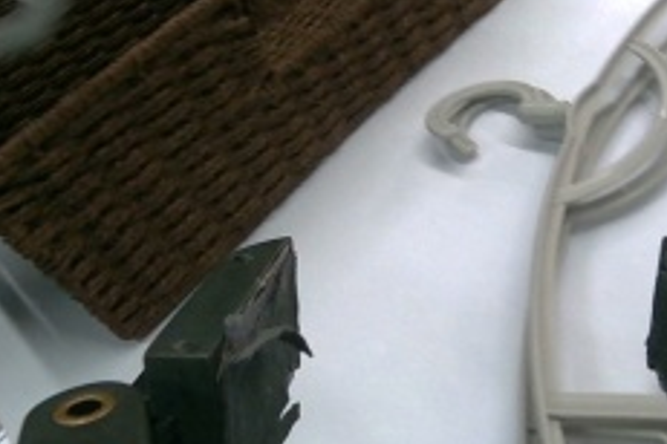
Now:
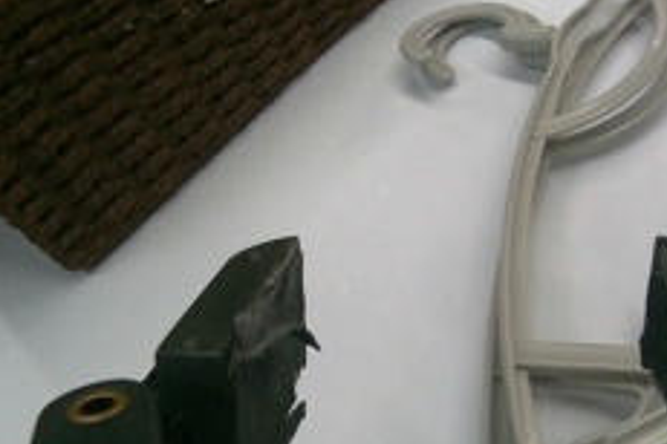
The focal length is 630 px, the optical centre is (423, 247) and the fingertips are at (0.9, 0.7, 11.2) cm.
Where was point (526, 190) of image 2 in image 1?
[549, 252]
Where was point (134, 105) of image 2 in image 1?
[186, 186]
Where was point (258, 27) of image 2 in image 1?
[295, 111]
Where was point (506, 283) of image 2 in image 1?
[535, 334]
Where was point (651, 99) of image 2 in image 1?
[660, 166]
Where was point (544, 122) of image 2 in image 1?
[563, 189]
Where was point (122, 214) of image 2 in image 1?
[173, 286]
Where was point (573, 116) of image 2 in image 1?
[589, 183]
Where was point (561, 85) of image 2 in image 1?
[577, 154]
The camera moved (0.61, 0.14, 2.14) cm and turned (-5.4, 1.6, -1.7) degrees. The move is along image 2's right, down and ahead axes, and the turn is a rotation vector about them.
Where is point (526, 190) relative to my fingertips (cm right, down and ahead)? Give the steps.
Same point in image 1: (549, 252)
Lens distortion: small
With the camera's turn undone = (549, 252) rotated by (5.4, -1.6, 1.7) degrees = (532, 196)
Disparity in x = 532 - 526 = 6 px, too small to triangulate
Estimated depth ≈ 25.0 cm
Right of the camera = (x - centre x) × depth / focal length = (526 - 423) × 25.0 / 630 = 4.1 cm
Down from the camera = (y - centre y) × depth / focal length = (190 - 247) × 25.0 / 630 = -2.3 cm
From the fingertips = (right, down, depth) - fingertips = (4.1, -2.3, 25.0) - (0.9, 0.7, 11.2) = (3.2, -3.0, 13.8) cm
Between the fingers? no
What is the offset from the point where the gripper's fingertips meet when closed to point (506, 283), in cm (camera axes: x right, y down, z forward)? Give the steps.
Same point in image 1: (535, 334)
Lens distortion: small
With the camera's turn undone = (535, 334) rotated by (5.4, -1.6, 1.7) degrees = (514, 277)
Disparity in x = 514 - 506 = 8 px, too small to triangulate
Estimated depth ≈ 22.9 cm
Right of the camera = (x - centre x) × depth / focal length = (506 - 423) × 22.9 / 630 = 3.0 cm
Down from the camera = (y - centre y) × depth / focal length = (283 - 247) × 22.9 / 630 = 1.3 cm
From the fingertips = (right, down, depth) - fingertips = (3.0, 1.3, 22.9) - (0.9, 0.7, 11.2) = (2.1, 0.6, 11.7) cm
Between the fingers? no
